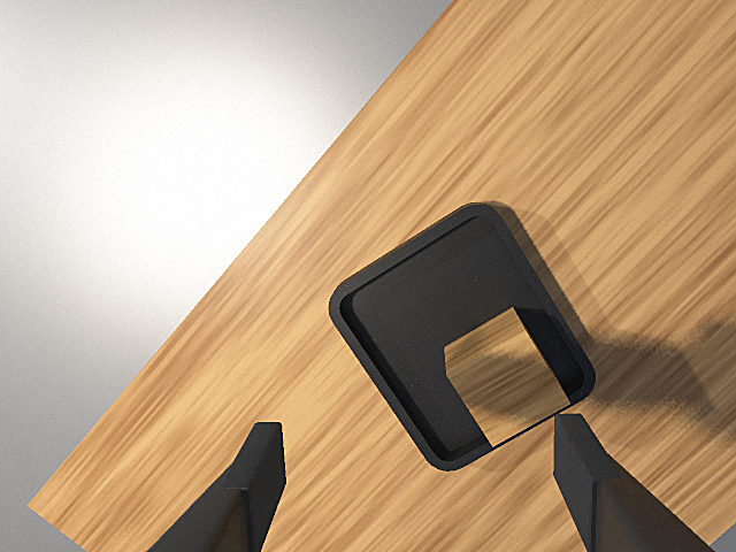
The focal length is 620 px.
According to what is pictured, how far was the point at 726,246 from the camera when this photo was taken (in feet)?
0.906

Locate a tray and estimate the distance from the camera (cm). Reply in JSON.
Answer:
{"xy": [442, 308], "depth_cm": 29.2}

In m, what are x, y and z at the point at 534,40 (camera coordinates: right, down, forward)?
(0.073, -0.104, 0.267)

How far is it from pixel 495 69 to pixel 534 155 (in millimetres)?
42

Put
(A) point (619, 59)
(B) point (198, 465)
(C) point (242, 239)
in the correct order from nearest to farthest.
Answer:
(A) point (619, 59) → (C) point (242, 239) → (B) point (198, 465)

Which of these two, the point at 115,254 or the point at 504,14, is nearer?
the point at 504,14

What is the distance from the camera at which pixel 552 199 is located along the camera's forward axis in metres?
0.280

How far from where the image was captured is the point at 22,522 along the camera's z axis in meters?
0.341

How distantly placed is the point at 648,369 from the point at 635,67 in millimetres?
141

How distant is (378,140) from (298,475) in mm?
174

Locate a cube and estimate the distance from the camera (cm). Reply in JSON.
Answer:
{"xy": [503, 377], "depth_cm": 25.6}

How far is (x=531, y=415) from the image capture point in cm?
25.8

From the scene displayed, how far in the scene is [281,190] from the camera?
292 millimetres

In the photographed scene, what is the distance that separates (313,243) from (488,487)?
0.152m

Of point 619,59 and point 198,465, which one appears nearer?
point 619,59

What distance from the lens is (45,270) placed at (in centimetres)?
31.2

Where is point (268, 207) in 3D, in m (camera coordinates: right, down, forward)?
(-0.047, -0.032, 0.294)

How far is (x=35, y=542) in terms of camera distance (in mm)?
343

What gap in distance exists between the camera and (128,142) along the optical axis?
295mm
